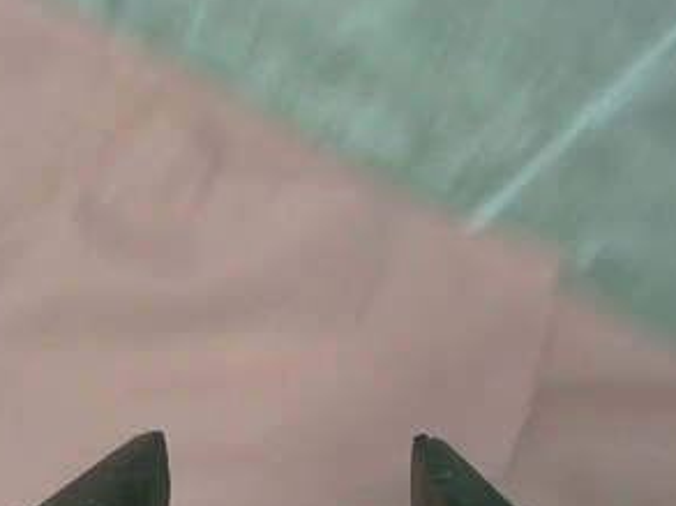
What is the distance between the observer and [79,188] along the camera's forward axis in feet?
0.930

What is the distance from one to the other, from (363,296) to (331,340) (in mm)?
18

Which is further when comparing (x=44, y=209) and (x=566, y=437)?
(x=566, y=437)

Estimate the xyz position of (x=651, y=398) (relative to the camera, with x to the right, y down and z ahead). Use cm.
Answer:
(11.4, 5.3, 32.7)

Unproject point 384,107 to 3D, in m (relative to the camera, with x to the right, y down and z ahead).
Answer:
(0.015, -0.048, 0.311)

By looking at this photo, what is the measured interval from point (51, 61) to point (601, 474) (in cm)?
23.1

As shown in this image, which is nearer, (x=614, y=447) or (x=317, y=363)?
(x=317, y=363)

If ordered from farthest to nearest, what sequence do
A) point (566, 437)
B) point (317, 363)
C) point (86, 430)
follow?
point (566, 437)
point (317, 363)
point (86, 430)

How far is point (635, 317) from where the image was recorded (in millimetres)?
328

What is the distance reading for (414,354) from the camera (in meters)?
0.306

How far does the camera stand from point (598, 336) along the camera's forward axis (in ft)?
1.062

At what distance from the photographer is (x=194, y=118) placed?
0.294 metres

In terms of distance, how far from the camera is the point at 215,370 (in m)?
0.289

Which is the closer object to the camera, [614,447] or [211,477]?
[211,477]

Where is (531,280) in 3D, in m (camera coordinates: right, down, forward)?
(0.068, 0.010, 0.319)

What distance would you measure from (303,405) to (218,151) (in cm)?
8.7

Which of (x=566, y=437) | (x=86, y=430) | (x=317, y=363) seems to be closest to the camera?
(x=86, y=430)

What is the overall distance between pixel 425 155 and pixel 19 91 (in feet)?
0.434

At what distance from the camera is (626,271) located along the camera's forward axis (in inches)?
12.95

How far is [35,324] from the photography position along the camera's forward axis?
0.276m

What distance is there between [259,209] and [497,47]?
102 mm

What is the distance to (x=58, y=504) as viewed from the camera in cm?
10.8

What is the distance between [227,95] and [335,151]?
40 mm
